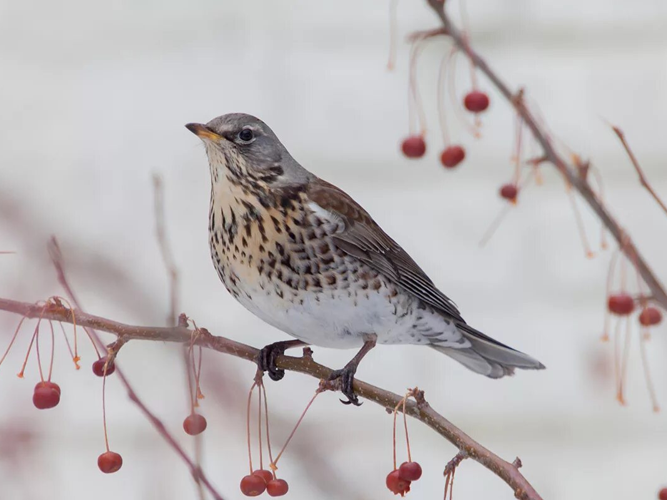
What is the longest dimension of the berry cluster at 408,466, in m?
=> My estimate is 0.049 metres.
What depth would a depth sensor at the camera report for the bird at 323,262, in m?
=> Maybe 0.764 metres.
